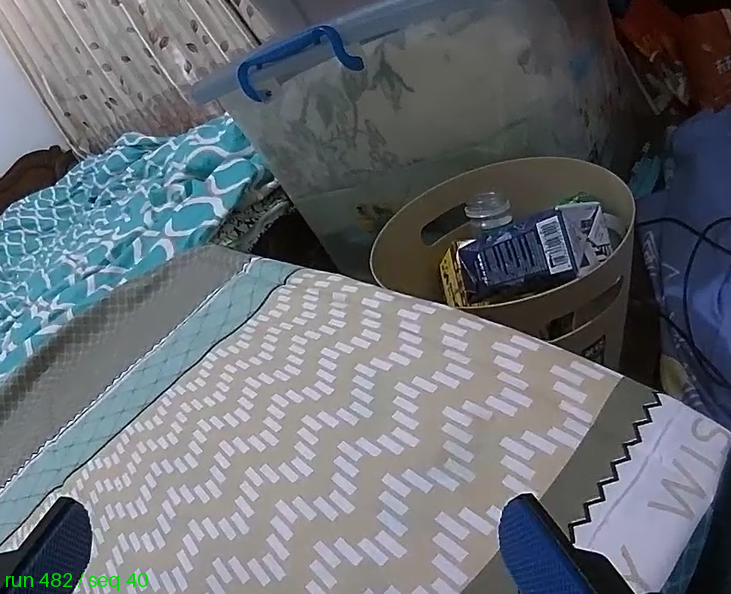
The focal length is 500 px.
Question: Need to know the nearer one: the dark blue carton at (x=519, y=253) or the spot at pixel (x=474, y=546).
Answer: spot at pixel (x=474, y=546)

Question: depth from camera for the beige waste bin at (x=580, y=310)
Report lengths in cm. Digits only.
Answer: 30.9

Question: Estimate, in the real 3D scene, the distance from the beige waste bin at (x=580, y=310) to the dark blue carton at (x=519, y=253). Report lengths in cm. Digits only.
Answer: 5.5

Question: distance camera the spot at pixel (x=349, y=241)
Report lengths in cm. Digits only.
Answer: 69.2

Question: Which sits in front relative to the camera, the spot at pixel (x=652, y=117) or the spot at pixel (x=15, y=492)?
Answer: spot at pixel (x=15, y=492)

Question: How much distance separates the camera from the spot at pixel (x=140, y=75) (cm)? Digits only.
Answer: 163.1

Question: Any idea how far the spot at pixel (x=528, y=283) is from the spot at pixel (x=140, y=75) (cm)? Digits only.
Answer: 180.9

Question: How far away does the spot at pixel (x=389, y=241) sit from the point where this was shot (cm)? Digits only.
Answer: 44.3

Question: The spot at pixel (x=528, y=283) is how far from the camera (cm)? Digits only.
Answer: 32.8

